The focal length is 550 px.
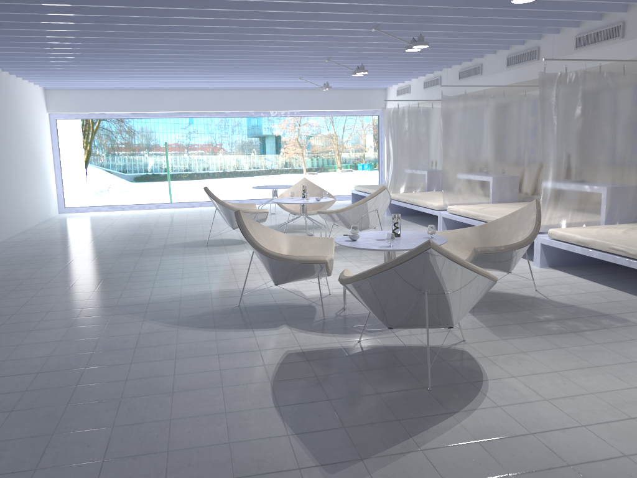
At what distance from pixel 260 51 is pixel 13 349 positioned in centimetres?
522

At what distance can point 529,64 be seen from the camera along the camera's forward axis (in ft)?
23.1

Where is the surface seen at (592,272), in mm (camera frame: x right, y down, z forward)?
(2566, 312, 5166)

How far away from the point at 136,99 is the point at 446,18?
7348 millimetres

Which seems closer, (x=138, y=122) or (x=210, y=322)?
(x=210, y=322)

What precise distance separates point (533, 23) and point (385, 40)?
1689 mm

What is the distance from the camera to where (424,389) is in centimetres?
278

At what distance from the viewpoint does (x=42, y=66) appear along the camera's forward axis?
8137mm

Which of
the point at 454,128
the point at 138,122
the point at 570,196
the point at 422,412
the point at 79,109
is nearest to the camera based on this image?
the point at 422,412

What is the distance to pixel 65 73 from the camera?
29.0 ft

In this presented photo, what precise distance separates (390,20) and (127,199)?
920cm

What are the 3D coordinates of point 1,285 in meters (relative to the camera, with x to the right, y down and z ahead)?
(-2.98, 0.44, 5.18)

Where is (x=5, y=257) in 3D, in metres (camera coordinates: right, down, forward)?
(-3.74, 0.23, 6.59)

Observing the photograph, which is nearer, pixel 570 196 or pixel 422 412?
pixel 422 412

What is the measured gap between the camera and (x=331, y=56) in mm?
7659

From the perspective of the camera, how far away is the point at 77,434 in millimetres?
2421

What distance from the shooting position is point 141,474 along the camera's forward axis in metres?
2.11

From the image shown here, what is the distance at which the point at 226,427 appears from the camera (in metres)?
2.44

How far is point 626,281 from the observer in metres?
4.80

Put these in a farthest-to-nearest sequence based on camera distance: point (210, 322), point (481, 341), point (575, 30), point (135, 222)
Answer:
point (135, 222), point (575, 30), point (210, 322), point (481, 341)

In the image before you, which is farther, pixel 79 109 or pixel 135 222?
pixel 79 109

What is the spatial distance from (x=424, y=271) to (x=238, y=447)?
1.20 m

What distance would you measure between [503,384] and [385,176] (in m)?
10.1
